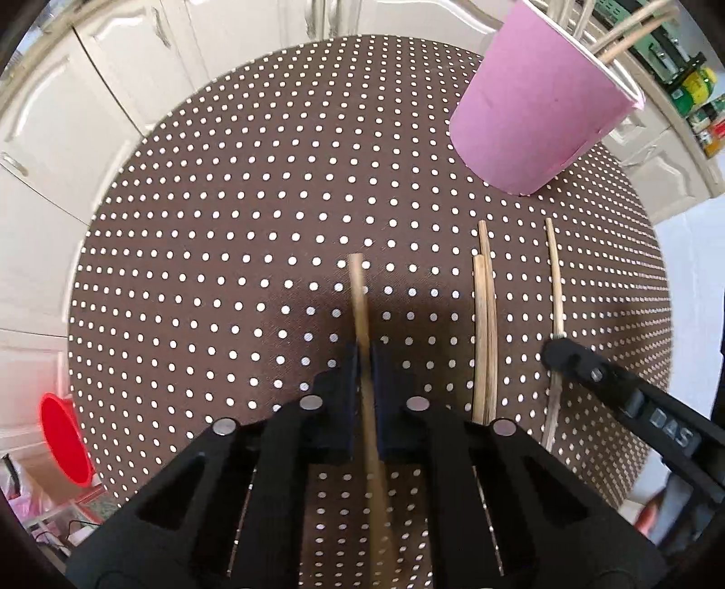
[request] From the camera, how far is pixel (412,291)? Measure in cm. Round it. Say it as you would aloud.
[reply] fourteen centimetres
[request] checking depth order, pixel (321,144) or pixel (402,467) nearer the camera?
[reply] pixel (402,467)
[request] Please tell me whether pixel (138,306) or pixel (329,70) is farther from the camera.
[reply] pixel (329,70)
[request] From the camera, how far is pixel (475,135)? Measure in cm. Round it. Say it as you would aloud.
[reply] fourteen centimetres
